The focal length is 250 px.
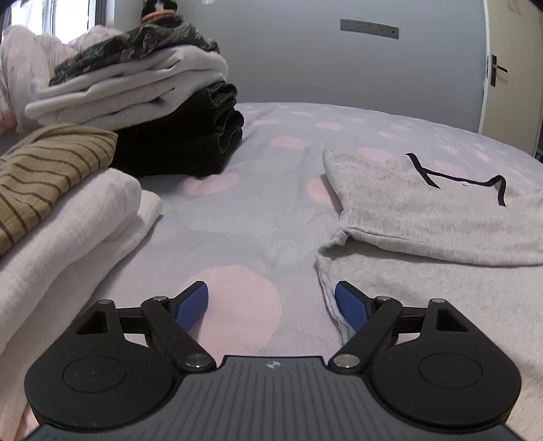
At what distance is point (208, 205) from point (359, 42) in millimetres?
1771

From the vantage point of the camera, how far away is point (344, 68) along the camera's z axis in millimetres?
1440

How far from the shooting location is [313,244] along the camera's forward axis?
0.196 metres

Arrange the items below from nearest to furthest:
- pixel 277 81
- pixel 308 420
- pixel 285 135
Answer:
pixel 308 420, pixel 285 135, pixel 277 81

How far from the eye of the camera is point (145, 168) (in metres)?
0.315

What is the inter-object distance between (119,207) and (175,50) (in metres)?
0.169

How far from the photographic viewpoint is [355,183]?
0.794 ft

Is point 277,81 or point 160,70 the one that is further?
point 277,81

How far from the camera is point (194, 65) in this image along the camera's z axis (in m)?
0.242

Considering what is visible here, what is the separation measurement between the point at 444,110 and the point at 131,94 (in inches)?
77.36

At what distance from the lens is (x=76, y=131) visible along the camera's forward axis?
152mm

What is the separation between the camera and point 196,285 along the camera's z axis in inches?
5.37

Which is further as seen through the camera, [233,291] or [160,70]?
[160,70]

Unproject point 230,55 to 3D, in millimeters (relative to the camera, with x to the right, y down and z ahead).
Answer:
(-306, -1244, 1518)

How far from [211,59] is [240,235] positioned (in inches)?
10.76

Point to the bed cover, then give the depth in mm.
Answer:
[238,210], 239 mm

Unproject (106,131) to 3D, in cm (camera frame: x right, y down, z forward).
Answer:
(-13.8, -7.7, 16.5)

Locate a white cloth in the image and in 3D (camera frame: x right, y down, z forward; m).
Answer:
(68, 244), at (-0.121, 0.012, 0.112)

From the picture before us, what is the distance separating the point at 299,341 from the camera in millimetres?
127
